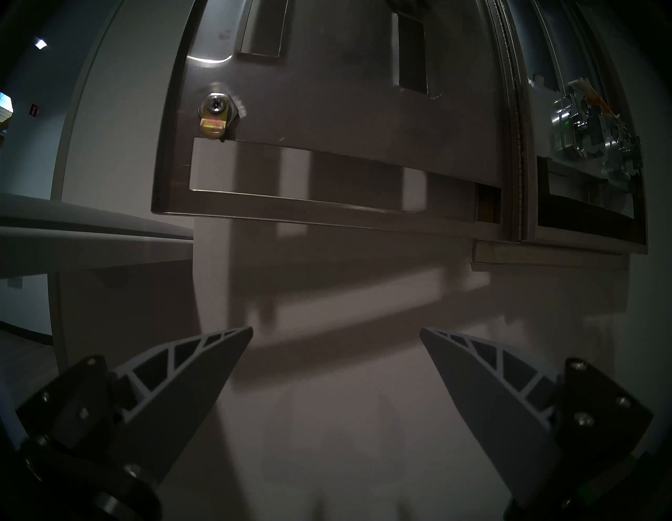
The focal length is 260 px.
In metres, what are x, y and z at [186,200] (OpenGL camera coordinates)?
(-0.095, 0.039, -0.155)

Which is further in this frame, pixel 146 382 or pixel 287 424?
pixel 287 424

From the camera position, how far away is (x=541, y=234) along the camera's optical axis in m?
0.223

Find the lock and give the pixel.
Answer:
[216,106]

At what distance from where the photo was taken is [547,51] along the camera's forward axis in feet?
0.835

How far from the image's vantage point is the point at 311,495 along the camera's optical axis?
25.2 cm

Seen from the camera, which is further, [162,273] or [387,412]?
[387,412]

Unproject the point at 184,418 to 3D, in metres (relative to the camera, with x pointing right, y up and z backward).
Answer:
(-0.044, -0.046, -0.066)

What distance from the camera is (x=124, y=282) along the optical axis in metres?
0.221

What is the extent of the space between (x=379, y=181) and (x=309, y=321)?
0.507 feet

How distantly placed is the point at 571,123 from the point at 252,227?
0.373 metres

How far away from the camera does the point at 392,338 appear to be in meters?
0.259

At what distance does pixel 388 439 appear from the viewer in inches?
10.33

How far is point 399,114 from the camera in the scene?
195mm

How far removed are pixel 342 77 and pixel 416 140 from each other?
0.077m

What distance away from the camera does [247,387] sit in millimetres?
239

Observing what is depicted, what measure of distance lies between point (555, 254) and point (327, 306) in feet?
0.940

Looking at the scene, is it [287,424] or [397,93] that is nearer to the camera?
[397,93]
